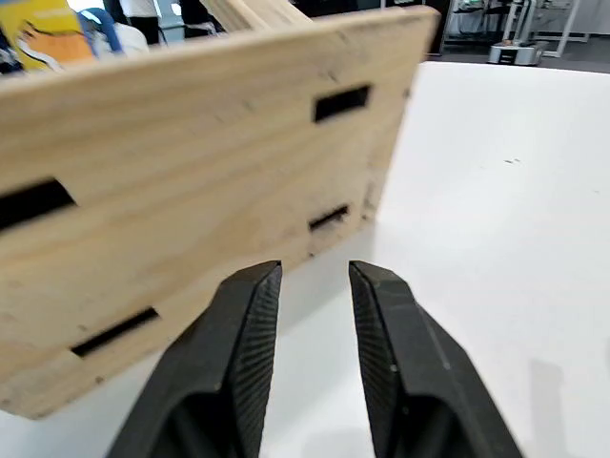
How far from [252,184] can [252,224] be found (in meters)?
0.023

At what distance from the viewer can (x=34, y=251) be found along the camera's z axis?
0.094 meters

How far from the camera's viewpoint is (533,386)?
0.126 meters

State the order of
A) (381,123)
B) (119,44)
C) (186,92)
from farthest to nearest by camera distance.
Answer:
(119,44) → (381,123) → (186,92)

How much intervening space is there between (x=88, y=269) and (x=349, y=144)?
0.134 meters

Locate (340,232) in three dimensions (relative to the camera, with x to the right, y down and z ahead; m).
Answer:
(0.021, -0.012, 0.207)

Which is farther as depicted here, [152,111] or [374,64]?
[374,64]

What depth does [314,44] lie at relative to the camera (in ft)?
0.365

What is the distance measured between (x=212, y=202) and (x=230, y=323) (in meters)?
0.077

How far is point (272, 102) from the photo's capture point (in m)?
0.115

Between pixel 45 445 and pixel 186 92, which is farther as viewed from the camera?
pixel 45 445

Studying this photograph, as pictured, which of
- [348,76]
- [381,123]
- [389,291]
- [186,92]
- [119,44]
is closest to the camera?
[389,291]

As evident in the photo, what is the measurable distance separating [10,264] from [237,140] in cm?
8.6

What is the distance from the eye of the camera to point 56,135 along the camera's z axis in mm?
80

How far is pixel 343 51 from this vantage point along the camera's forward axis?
0.121 meters

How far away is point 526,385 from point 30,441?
232 millimetres

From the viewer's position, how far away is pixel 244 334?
0.062 meters

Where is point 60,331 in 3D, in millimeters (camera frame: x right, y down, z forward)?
(-102, 33, 118)

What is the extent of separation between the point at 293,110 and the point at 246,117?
22mm

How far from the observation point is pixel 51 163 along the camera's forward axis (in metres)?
0.083

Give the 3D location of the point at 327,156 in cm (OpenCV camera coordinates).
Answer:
(0.9, -5.0, 15.3)

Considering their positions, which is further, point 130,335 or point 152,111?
point 130,335

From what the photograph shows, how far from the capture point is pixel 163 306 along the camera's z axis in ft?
0.476
